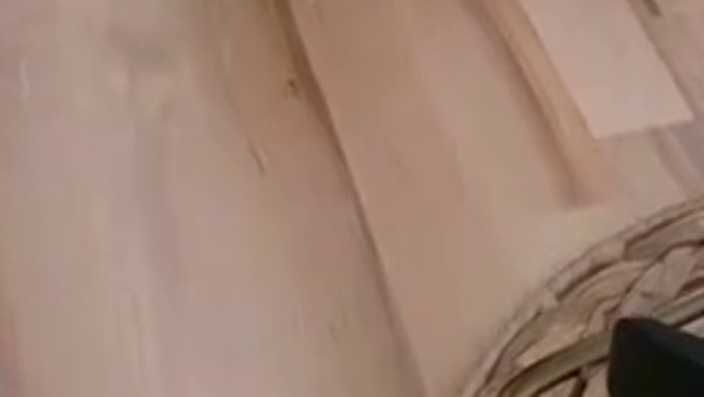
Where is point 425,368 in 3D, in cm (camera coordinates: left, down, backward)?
(-2.2, 5.4, -28.5)

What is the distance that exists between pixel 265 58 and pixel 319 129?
0.131 ft

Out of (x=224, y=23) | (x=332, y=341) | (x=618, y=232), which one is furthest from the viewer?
(x=224, y=23)

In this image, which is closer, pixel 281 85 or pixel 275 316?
pixel 275 316

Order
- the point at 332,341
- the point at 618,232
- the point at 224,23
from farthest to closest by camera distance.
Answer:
1. the point at 224,23
2. the point at 618,232
3. the point at 332,341

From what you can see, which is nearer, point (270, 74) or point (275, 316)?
point (275, 316)

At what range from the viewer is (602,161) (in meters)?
0.335

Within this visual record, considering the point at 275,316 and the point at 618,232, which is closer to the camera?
the point at 275,316

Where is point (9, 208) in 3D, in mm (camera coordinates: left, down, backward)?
(122, 3, -301)

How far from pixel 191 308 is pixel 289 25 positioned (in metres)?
0.131

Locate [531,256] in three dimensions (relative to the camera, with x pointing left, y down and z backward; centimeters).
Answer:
(-6.0, 2.0, -31.1)

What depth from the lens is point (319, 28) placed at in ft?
1.178

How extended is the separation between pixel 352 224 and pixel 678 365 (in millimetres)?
215

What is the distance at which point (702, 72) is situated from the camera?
1.190 ft

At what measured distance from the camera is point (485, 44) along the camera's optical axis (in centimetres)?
36.2

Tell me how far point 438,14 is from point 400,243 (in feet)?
0.359

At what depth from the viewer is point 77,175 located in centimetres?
31.1

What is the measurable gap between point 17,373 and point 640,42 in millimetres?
269

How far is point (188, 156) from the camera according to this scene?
320mm

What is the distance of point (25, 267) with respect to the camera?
28.9cm

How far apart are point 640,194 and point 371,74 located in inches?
4.22

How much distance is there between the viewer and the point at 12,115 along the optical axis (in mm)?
323

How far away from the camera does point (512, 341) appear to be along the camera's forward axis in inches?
11.35
